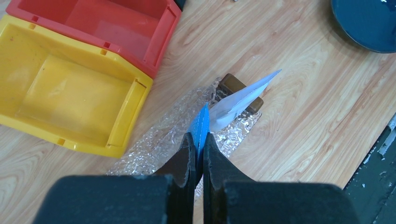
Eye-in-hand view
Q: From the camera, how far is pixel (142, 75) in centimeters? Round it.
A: 28
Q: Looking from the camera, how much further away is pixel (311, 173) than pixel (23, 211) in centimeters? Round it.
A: 6
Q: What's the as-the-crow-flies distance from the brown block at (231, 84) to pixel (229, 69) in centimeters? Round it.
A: 10
